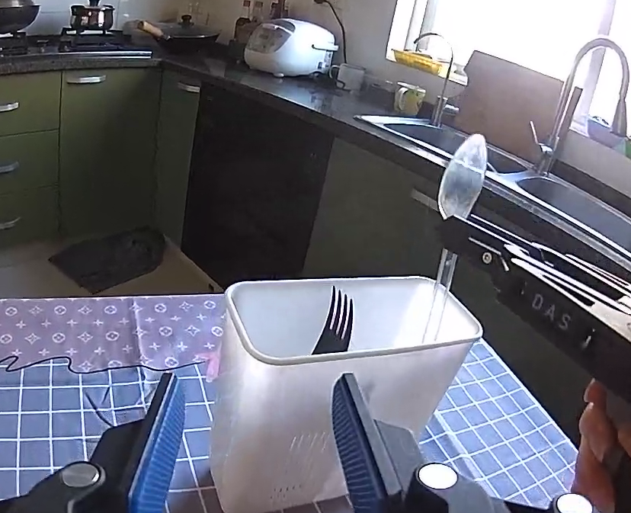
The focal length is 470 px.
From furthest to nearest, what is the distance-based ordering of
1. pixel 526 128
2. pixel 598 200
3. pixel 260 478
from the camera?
pixel 526 128
pixel 598 200
pixel 260 478

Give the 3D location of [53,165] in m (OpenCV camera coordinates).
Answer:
(-0.946, -0.346, 1.502)

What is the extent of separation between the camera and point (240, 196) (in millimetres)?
1464

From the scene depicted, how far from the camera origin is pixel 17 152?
1.371 metres

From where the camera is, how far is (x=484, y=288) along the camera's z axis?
928 millimetres

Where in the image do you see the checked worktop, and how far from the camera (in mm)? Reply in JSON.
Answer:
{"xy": [17, 430], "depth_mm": 288}

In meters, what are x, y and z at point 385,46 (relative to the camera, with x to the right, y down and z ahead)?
(0.274, -0.775, 1.605)

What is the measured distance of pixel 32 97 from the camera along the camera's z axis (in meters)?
1.317

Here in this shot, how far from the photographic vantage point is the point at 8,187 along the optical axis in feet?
4.604

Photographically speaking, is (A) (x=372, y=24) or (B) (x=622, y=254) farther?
(A) (x=372, y=24)

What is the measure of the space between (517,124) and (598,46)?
37.5cm

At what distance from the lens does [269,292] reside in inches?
10.28

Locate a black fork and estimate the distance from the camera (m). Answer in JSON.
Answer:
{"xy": [335, 322], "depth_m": 0.272}

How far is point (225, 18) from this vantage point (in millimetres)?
1971

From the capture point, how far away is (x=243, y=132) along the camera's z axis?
137.6cm

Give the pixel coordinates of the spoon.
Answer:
(461, 178)

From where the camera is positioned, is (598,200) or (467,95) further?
(467,95)

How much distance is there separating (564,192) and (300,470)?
116.0 centimetres

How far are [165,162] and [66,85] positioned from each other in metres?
0.504

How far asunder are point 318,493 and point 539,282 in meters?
0.222
